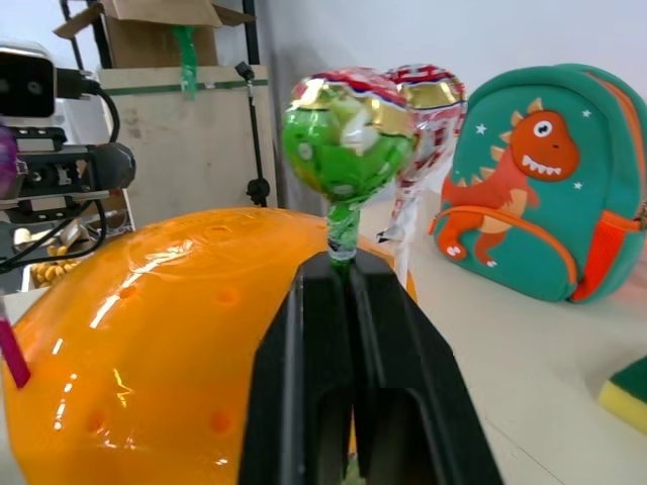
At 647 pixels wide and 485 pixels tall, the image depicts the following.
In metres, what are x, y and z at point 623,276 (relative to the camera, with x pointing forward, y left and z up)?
(0.449, -0.349, -0.044)

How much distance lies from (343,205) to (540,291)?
19.03 inches

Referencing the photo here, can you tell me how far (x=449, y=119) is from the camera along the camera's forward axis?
0.092 metres

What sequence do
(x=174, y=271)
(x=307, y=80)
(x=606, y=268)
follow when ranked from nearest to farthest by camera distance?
(x=307, y=80) → (x=174, y=271) → (x=606, y=268)

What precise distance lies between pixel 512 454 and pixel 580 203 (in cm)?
29.2

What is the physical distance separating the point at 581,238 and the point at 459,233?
0.144 meters

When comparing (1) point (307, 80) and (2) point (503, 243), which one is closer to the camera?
(1) point (307, 80)

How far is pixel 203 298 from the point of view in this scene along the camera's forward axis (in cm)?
11.7

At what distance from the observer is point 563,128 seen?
0.451m

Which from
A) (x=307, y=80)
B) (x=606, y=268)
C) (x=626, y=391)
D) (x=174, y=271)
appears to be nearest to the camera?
(x=307, y=80)

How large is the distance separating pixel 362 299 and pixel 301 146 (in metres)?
0.030

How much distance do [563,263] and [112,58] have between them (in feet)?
3.323

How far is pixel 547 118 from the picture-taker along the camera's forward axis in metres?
0.463

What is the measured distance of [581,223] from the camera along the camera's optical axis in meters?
0.445

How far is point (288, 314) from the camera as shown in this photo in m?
0.070

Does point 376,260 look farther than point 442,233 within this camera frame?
No

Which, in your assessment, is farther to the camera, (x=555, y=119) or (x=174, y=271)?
(x=555, y=119)

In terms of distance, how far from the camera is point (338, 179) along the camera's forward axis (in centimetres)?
7.2

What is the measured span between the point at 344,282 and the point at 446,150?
0.043 meters

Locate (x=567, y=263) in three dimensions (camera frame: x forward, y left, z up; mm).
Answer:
(453, -287, -29)

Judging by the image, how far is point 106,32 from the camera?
0.957 meters

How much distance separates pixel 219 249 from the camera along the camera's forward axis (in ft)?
0.448

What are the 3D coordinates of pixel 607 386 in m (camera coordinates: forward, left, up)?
(0.329, -0.242, -0.125)
